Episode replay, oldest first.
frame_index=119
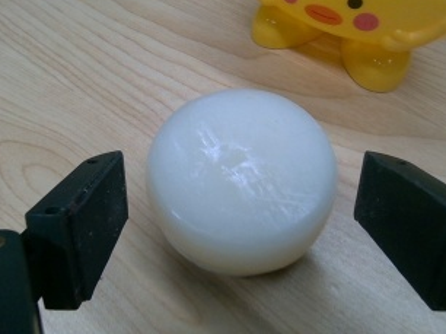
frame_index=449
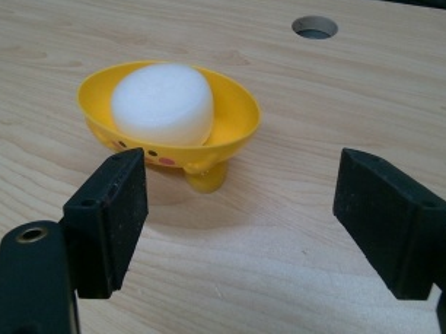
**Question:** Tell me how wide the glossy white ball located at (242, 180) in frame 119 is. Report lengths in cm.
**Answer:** 6.1 cm

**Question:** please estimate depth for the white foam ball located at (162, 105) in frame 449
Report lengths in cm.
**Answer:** 18.9 cm

